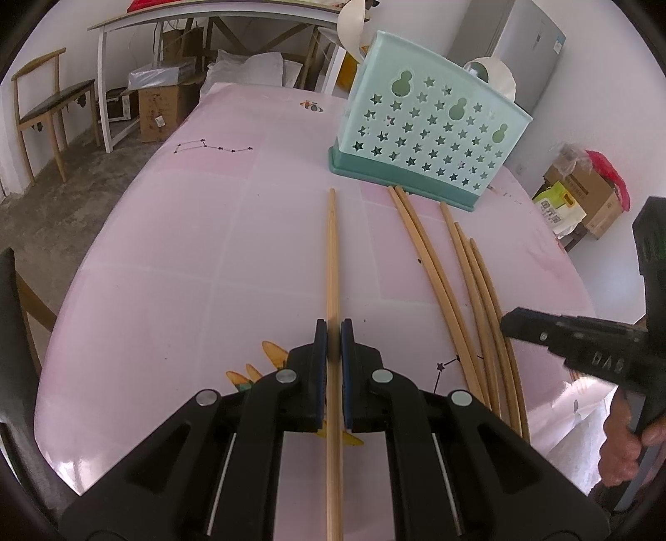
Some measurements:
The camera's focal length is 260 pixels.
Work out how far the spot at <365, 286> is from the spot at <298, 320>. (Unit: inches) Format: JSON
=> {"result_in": 2.0}
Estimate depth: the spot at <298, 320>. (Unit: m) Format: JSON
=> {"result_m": 0.133}
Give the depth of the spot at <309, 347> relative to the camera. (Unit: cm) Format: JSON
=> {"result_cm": 9.1}
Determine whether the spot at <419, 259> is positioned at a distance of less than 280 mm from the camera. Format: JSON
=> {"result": true}
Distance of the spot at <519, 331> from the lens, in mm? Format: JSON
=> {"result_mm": 137}
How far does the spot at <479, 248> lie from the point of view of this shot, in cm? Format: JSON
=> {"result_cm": 23.2}
